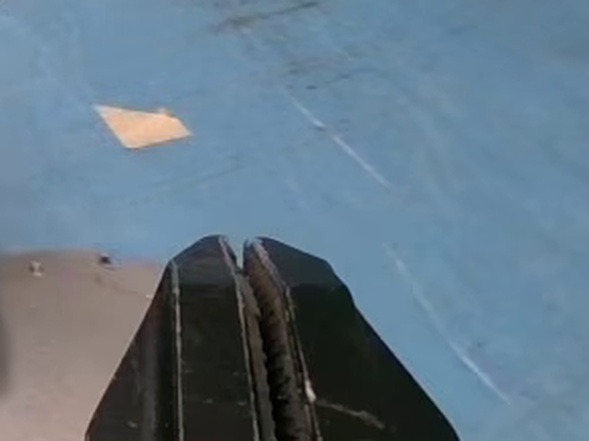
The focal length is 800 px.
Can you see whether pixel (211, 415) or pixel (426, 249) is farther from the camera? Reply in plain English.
Pixel (426, 249), by depth.
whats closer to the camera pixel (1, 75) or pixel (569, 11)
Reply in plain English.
Pixel (1, 75) is closer.
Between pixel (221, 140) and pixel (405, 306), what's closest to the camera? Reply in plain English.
Pixel (405, 306), I think.
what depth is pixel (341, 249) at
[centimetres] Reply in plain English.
The depth is 24cm.
